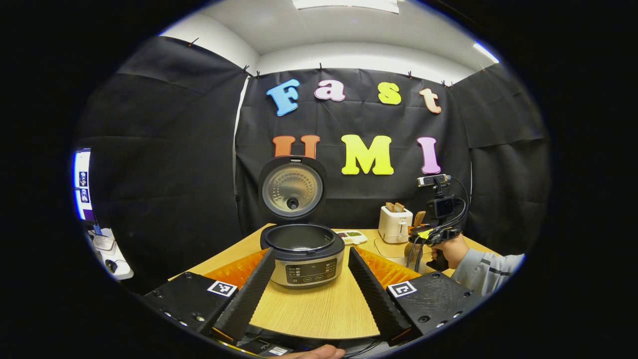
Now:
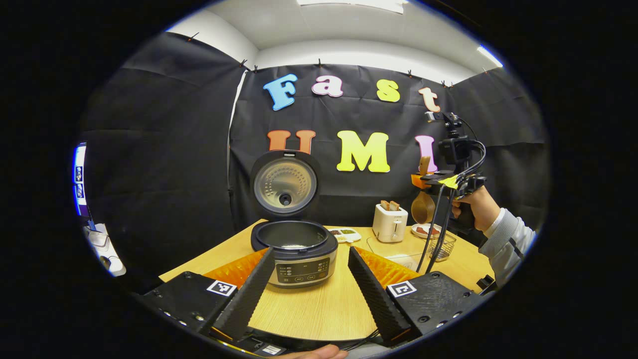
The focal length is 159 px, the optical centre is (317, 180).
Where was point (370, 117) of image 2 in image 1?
[372, 120]
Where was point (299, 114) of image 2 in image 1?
[303, 120]
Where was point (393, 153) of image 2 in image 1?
[396, 155]
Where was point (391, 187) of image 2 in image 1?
[395, 189]
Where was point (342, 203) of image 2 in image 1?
[347, 209]
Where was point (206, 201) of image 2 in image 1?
[212, 206]
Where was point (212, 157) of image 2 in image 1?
[218, 164]
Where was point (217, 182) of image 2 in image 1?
[223, 188]
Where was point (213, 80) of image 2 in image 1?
[215, 89]
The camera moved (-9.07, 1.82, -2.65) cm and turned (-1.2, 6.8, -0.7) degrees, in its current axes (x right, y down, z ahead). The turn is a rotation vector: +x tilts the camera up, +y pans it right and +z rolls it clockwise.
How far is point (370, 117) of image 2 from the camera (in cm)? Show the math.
Same point in image 1: (372, 120)
Lens distortion: too large to triangulate
Estimated depth ≈ 100.4 cm
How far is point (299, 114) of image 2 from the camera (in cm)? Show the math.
Same point in image 1: (303, 120)
Lens distortion: too large to triangulate
Estimated depth ≈ 104.3 cm
